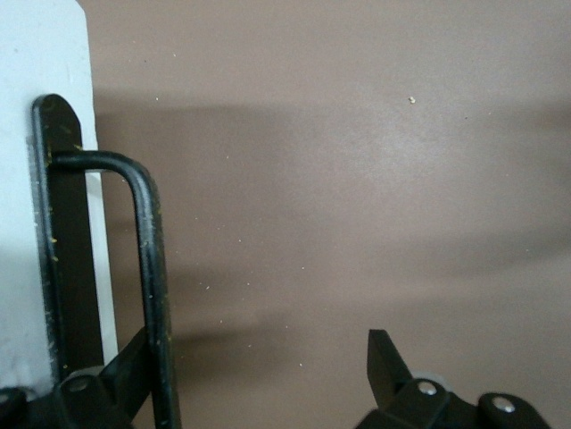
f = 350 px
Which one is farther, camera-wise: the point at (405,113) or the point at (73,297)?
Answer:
The point at (405,113).
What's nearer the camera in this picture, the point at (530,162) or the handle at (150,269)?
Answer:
The handle at (150,269).
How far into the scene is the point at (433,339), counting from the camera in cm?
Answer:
About 29.3 cm.
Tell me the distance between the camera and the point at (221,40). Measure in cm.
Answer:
About 27.5 cm.
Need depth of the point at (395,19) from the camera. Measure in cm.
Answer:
About 28.5 cm.
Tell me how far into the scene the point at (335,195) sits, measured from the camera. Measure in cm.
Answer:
About 28.4 cm.
